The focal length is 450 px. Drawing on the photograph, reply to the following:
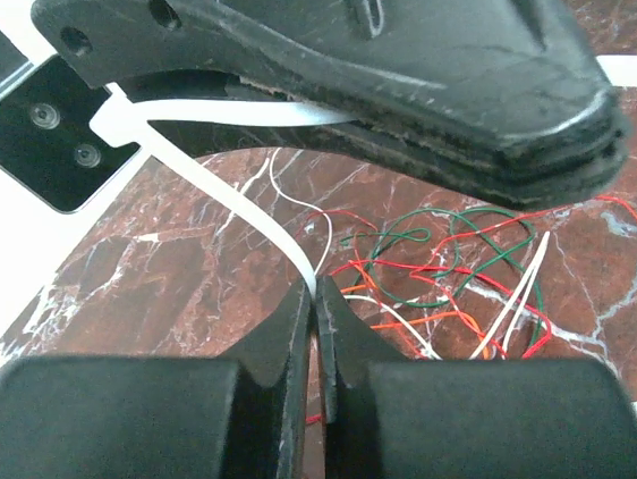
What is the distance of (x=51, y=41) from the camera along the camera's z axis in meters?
0.105

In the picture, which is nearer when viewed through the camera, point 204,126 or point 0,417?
point 0,417

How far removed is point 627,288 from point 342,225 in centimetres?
20.2

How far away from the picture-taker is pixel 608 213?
0.874 ft

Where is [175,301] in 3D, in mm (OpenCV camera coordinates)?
(-134, 58, 413)

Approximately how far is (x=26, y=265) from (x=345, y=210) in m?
0.454

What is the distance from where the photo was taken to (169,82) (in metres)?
0.109

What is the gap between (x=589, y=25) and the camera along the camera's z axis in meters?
0.385

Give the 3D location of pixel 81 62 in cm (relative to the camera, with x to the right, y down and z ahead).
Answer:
(-5.9, -4.4, 10.9)

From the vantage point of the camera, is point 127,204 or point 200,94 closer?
point 200,94

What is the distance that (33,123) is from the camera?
0.448 ft

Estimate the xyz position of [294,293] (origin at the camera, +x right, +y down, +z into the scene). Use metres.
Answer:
(-0.007, 0.015, 0.124)

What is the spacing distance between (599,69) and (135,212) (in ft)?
1.938

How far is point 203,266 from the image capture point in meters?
0.428

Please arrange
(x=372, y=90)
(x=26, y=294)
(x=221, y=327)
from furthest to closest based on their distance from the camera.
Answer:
(x=26, y=294) → (x=221, y=327) → (x=372, y=90)

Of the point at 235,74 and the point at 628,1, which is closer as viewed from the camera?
the point at 235,74

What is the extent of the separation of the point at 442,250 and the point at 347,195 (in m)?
0.115

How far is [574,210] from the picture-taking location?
278 millimetres

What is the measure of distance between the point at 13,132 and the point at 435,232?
0.260 meters

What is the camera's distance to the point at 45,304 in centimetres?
52.7

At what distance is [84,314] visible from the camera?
1.547ft

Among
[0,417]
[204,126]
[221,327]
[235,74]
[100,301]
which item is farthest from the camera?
[100,301]

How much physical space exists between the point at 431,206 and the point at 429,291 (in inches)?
3.03
